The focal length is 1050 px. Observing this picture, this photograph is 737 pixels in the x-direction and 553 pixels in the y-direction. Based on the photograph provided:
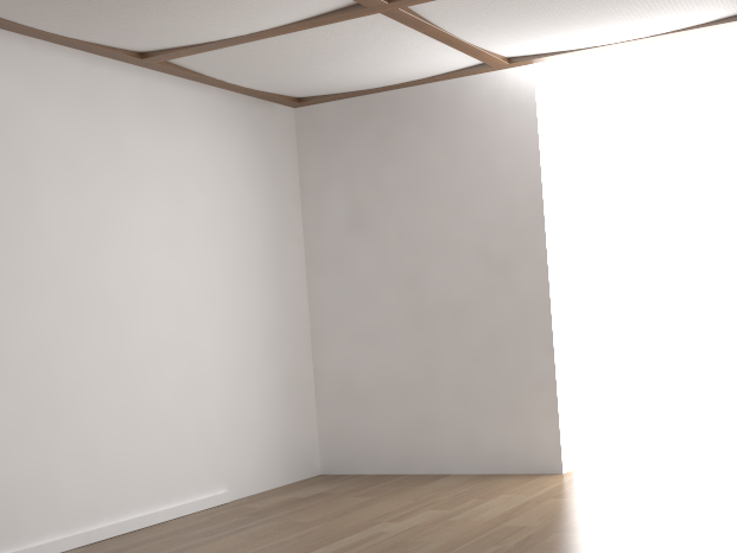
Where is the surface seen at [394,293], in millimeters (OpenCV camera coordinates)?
(168, 110, 6708)

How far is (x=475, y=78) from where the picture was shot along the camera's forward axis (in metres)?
6.44

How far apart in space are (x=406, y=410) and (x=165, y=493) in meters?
1.69

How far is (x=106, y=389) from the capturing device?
5.36 meters

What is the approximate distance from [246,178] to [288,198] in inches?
18.1

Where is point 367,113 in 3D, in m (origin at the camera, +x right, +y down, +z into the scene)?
(0.00, -1.04, 6.82)

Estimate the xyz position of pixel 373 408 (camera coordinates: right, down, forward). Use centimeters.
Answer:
(3, 86, 678)

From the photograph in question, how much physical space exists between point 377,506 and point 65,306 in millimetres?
1882

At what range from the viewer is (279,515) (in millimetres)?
5504

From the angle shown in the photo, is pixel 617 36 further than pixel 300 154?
No

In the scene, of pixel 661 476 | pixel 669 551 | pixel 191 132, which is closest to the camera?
pixel 669 551

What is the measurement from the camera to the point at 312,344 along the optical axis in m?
7.01

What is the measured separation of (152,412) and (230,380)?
0.70 m

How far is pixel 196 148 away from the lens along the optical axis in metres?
6.17

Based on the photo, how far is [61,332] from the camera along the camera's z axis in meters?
5.15

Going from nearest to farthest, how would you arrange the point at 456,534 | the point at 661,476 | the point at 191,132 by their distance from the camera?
1. the point at 456,534
2. the point at 661,476
3. the point at 191,132

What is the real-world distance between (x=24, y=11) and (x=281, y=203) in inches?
102

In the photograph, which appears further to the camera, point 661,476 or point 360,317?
point 360,317

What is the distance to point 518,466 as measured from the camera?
6277mm

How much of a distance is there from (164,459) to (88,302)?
38.3 inches

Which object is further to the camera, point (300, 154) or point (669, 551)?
point (300, 154)

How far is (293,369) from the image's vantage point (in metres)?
6.81

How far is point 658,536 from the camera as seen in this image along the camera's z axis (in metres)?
4.22
